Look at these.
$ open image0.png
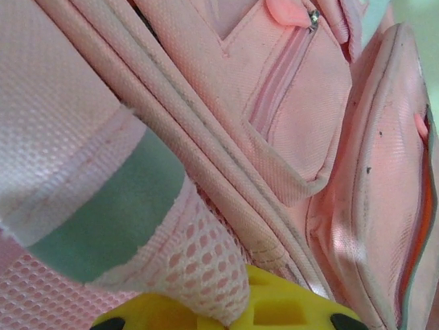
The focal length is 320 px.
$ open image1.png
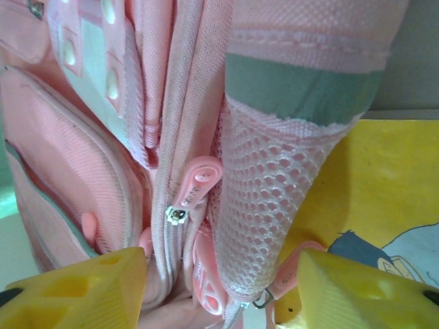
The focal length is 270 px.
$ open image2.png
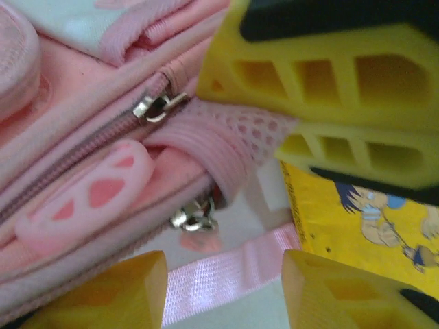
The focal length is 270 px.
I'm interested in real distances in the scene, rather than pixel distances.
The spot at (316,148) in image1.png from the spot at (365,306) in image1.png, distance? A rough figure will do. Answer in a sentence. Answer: A string stretched from the spot at (316,148) in image1.png to the spot at (365,306) in image1.png would measure 4 centimetres.
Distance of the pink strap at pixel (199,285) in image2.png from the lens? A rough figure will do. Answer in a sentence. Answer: The pink strap at pixel (199,285) in image2.png lies at roughly 15 centimetres from the camera.
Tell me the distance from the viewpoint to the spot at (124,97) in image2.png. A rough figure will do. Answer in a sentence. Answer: The spot at (124,97) in image2.png sits 8 centimetres from the camera.
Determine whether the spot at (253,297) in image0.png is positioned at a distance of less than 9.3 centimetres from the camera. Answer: Yes
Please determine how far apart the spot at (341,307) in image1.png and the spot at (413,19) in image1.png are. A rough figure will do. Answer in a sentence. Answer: distance from the spot at (341,307) in image1.png to the spot at (413,19) in image1.png is roughly 9 centimetres
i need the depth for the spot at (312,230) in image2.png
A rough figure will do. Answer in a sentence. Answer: The spot at (312,230) in image2.png lies at roughly 16 centimetres from the camera.
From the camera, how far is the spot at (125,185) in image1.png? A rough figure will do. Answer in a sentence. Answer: The picture puts the spot at (125,185) in image1.png at a depth of 15 centimetres.
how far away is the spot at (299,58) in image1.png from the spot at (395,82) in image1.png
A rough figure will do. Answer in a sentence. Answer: The 3D distance between the spot at (395,82) in image1.png and the spot at (299,58) in image1.png comes to 6 centimetres.
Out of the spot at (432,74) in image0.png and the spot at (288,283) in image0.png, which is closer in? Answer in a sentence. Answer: From the camera's viewpoint, the closer of the spot at (432,74) in image0.png and the spot at (288,283) in image0.png is the spot at (288,283) in image0.png.
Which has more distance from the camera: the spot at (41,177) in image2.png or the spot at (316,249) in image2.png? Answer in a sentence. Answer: Seen from the camera, of the spot at (316,249) in image2.png and the spot at (41,177) in image2.png the further one is the spot at (316,249) in image2.png.
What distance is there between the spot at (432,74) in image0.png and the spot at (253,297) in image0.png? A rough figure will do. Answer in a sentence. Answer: The distance separating the spot at (432,74) in image0.png and the spot at (253,297) in image0.png is roughly 68 centimetres.
